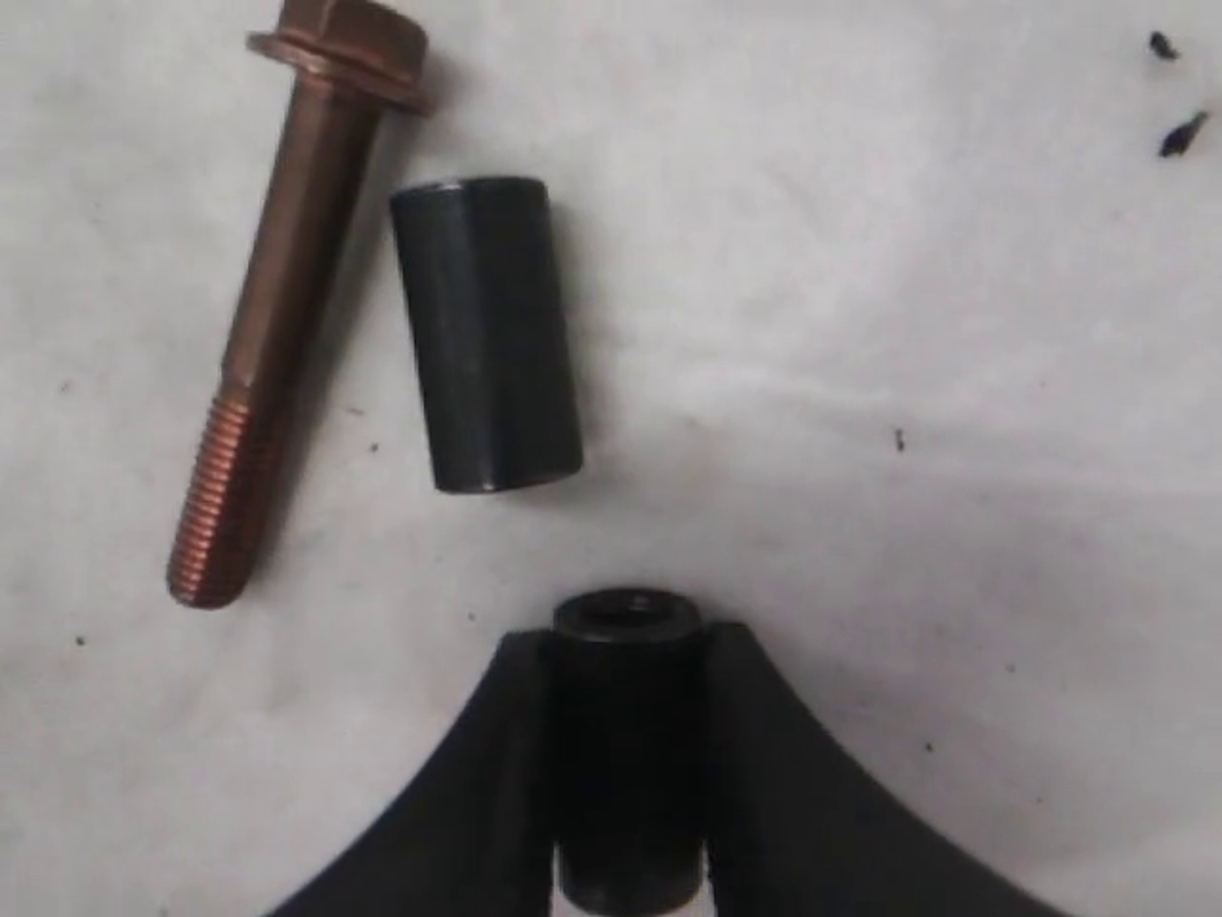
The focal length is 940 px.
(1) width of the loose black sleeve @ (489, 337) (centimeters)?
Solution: 1.7 centimeters
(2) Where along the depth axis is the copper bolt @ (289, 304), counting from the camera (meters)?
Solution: 0.107 meters
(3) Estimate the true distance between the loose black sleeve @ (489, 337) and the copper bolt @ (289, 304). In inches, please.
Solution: 1.0 inches
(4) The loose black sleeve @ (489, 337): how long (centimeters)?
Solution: 3.3 centimeters
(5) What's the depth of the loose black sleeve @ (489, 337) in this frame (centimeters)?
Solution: 10.0 centimeters
